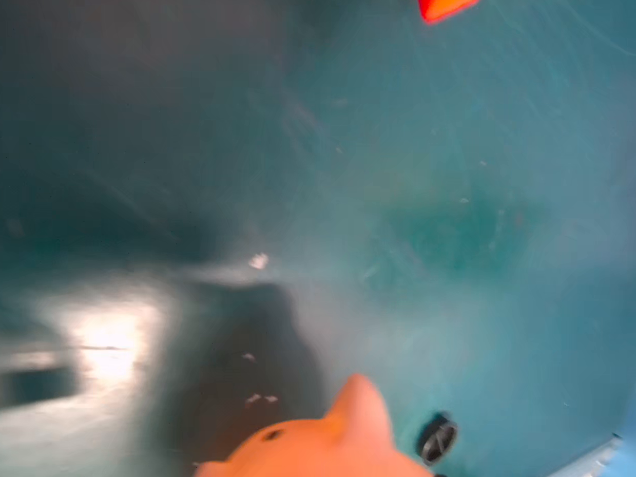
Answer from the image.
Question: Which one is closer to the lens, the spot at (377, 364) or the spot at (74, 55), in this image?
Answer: The spot at (74, 55)

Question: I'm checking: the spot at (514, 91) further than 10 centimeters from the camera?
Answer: Yep

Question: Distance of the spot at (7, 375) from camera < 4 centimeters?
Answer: Nope

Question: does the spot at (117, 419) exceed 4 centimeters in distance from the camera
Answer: Yep

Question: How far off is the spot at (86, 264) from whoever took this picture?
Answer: 9.0 centimeters

